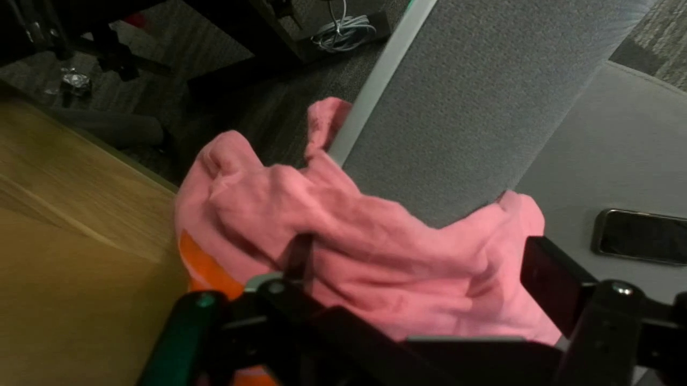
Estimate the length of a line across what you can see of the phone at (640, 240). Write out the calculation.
Physical span ~ 7.6 cm
Edges: (638, 259), (645, 212)
Span in pixels = sqrt((645 - 638)**2 + (259 - 212)**2) = 48 px
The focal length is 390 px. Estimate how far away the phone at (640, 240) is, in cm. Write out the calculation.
Depth = focal length * physical span / span in pixels = 390 * 7.6 / 48 = 61.8 cm
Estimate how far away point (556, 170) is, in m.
0.641
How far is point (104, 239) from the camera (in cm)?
54.6
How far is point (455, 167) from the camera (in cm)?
16.1
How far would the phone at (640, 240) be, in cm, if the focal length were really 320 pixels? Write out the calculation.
Depth = focal length * physical span / span in pixels = 320 * 7.6 / 48 = 50.7 cm
